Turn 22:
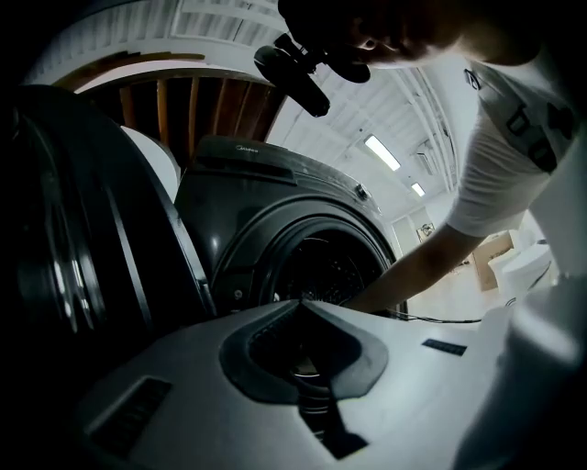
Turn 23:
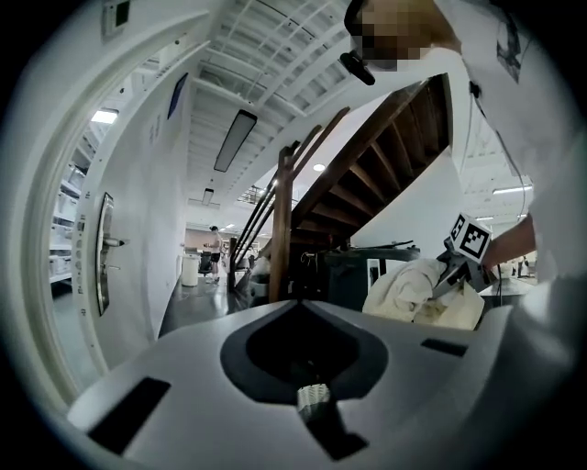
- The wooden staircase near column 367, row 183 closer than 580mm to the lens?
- no
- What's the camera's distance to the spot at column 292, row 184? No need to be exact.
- 1596mm
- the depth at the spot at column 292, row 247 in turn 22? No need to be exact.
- 217mm
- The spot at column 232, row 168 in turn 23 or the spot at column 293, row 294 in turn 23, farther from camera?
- the spot at column 232, row 168 in turn 23
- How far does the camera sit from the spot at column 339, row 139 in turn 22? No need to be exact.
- 1865mm
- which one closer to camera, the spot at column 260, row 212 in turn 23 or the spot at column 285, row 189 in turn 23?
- the spot at column 285, row 189 in turn 23
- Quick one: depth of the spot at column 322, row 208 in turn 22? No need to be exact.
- 291mm
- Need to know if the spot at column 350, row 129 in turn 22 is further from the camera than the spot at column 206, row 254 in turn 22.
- yes
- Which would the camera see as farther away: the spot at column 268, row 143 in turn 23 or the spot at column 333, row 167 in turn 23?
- the spot at column 268, row 143 in turn 23
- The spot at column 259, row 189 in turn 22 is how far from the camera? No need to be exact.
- 224mm
